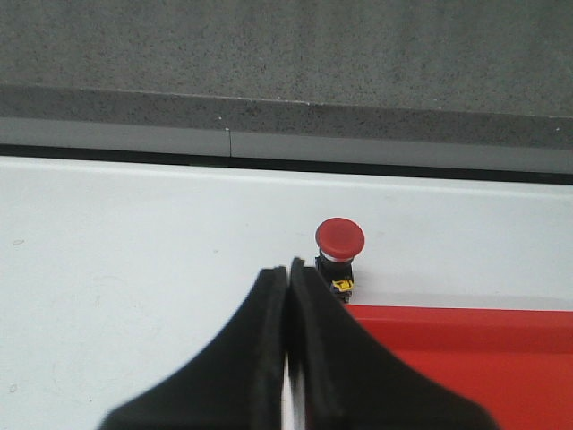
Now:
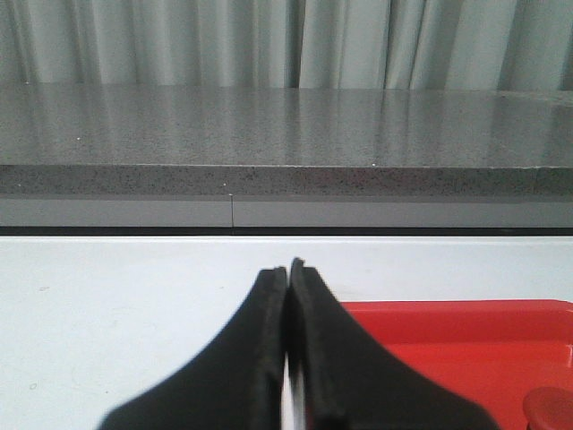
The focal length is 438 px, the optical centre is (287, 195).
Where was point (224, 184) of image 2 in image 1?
[219, 118]
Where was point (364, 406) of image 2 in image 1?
on the gripper
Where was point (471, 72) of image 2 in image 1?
out of view
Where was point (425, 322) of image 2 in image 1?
[438, 332]
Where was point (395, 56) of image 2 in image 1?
out of view
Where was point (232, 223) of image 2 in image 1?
[229, 153]
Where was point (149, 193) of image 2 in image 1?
[129, 121]
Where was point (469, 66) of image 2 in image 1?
out of view
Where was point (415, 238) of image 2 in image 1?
[439, 184]
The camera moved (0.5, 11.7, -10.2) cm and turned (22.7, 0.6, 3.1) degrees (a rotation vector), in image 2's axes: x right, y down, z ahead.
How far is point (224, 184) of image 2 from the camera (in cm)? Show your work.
In image 1: (219, 118)
Lens distortion: small
Without the rotation = (219, 118) rotated by (-22.7, -0.6, -3.1) degrees = (214, 298)
Disparity in y = 298 - 184 = 114 px
Pixels from centre = 298 - 195 = 103 px
Depth = (focal length * move down - pixels from centre * move ahead) / disparity = (438 * 11.7 - 103 * (-10.2)) / 114 = (5124.6 - (-1050.6)) / 114 = 6175.2 / 114 = 54.2 cm
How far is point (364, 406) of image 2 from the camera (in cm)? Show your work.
In image 1: it moves with the camera, so can't triangulate
Depth: about 6.1 cm
